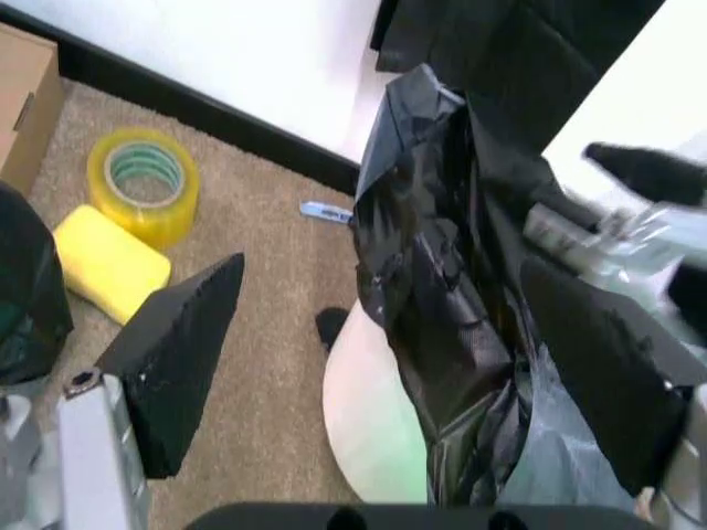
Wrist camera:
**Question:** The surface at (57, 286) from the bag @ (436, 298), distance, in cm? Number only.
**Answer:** 33.1

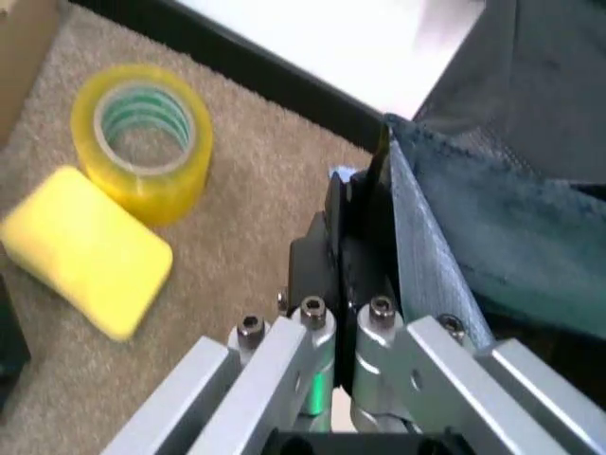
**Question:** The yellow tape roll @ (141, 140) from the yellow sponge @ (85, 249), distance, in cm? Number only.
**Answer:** 11.6

